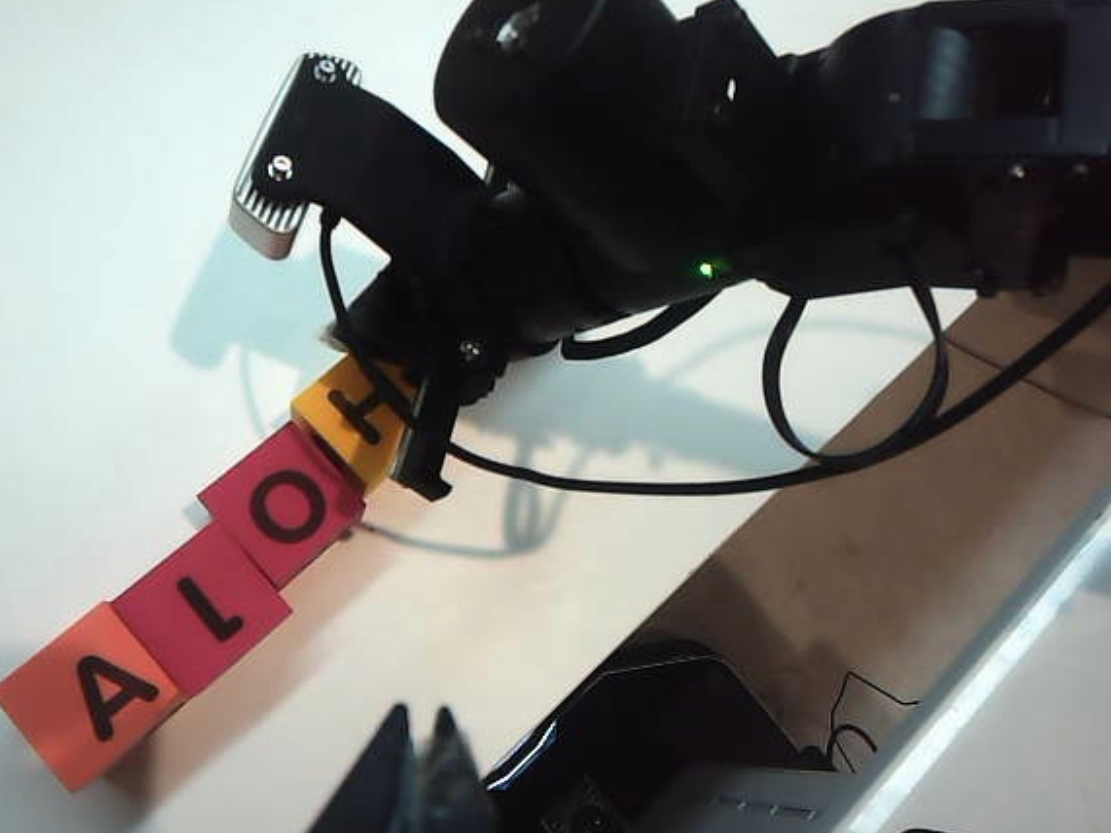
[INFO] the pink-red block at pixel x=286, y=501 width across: 5.1cm.
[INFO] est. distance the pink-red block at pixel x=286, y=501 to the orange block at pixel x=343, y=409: 4.7cm.
